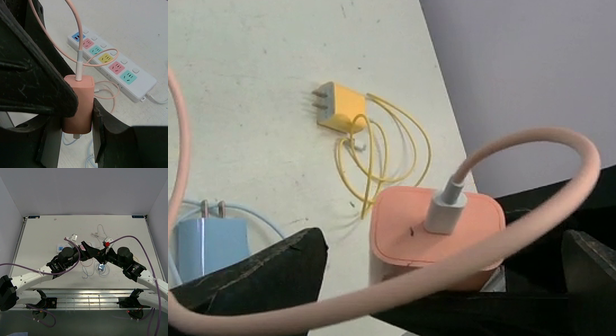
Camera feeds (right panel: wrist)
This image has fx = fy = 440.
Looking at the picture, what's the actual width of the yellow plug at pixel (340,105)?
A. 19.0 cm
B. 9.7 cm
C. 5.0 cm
C. 5.0 cm
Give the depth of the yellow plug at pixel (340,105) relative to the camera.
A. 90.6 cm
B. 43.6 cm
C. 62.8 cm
B. 43.6 cm
